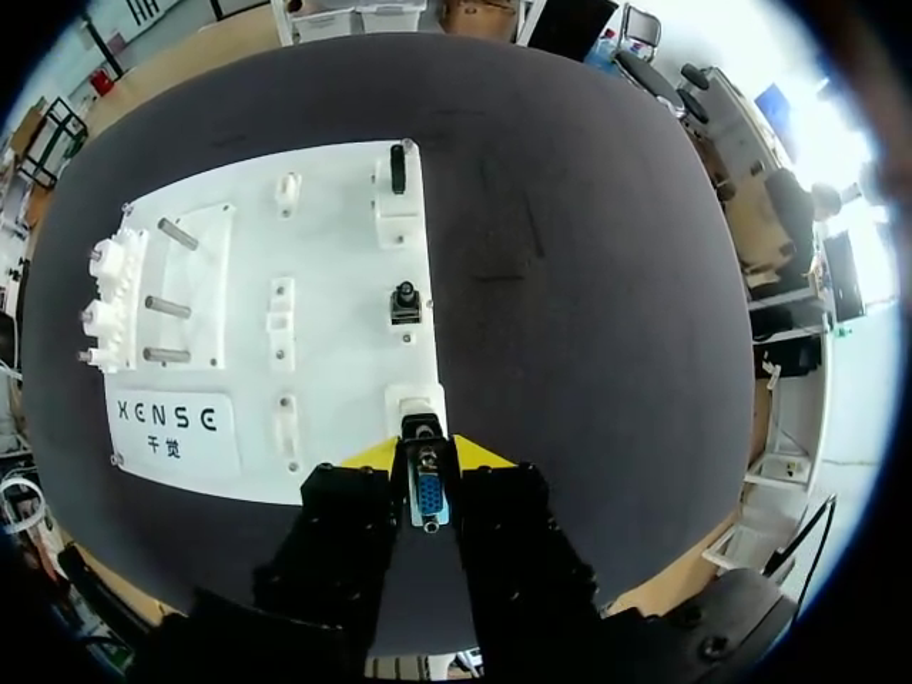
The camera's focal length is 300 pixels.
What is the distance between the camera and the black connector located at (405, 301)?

approximately 6.3 in

